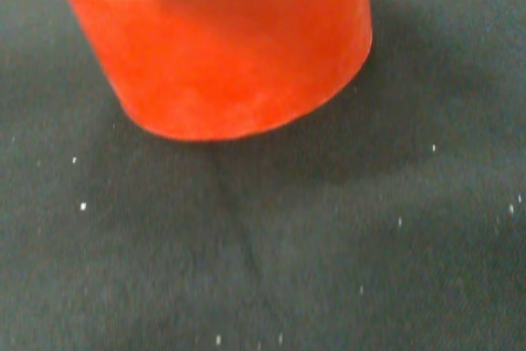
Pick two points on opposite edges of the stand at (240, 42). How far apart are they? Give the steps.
Real size ≈ 8.9 cm
Endpoints: (90, 42), (371, 42)
Size in the image = 371 − 90 = 281 px
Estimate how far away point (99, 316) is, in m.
0.136
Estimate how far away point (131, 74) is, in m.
0.164
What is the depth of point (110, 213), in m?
0.160
